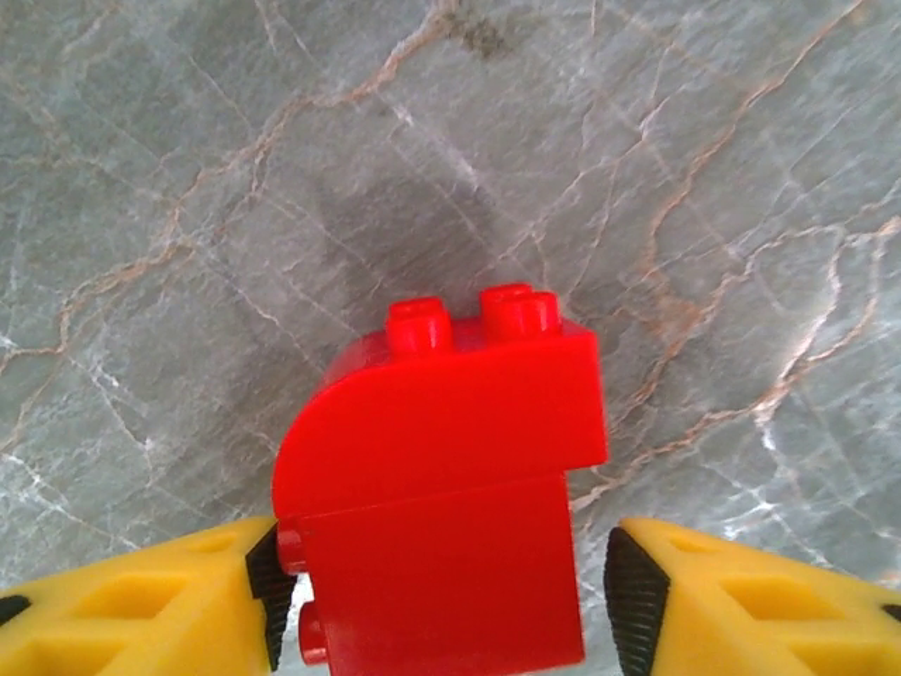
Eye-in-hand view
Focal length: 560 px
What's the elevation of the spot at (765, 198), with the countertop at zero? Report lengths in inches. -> roughly 0.0 inches
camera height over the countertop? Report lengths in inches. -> roughly 4.1 inches
